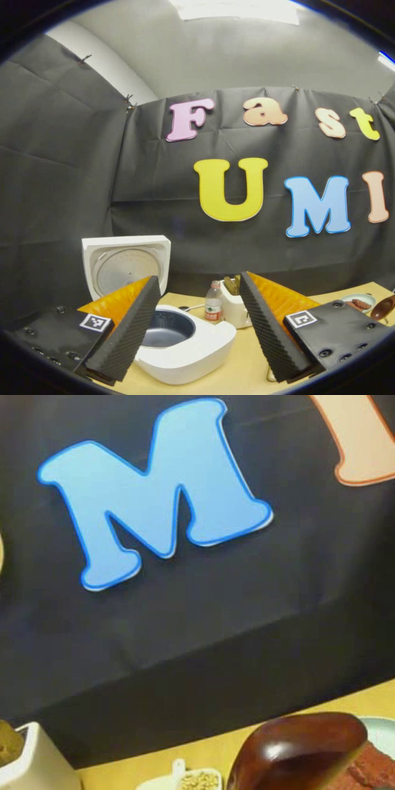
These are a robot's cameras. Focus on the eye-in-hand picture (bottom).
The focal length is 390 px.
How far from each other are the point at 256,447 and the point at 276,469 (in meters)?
0.057

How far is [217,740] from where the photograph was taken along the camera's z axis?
2.208 ft

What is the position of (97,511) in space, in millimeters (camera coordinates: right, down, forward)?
(-182, -170, 663)

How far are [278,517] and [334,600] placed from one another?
19.0cm

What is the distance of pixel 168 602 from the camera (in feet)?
2.202

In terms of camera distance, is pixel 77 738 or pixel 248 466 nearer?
pixel 248 466

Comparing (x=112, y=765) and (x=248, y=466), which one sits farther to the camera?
(x=112, y=765)

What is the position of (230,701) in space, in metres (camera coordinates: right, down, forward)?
(0.059, 0.228, 0.682)

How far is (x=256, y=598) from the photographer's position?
0.658m

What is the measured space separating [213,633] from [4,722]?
430 millimetres

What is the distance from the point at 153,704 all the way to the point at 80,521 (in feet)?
1.334

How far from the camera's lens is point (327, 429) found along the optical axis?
0.610 meters

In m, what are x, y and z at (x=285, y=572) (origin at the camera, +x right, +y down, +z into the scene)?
(0.149, -0.041, 0.648)

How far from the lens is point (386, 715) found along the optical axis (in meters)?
0.541

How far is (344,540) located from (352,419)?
10.63 inches

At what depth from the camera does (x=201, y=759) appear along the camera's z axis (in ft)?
2.051

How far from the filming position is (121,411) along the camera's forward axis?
64.3cm

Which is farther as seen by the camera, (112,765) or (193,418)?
(112,765)

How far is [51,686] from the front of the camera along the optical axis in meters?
0.701

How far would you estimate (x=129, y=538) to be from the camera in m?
0.665

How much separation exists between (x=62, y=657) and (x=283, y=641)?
1.369 ft
